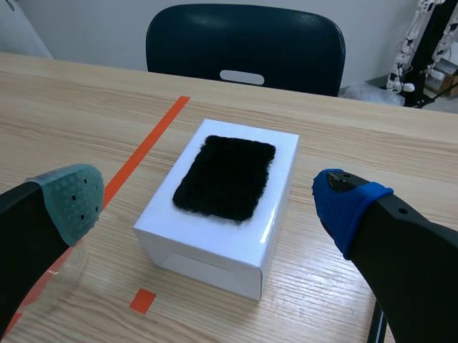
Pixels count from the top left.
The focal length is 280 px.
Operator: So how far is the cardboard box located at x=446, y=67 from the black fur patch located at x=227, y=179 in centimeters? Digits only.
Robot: 171.1
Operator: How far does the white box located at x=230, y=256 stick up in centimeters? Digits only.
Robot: 8.3
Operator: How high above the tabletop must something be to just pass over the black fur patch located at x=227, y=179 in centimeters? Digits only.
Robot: 8.5
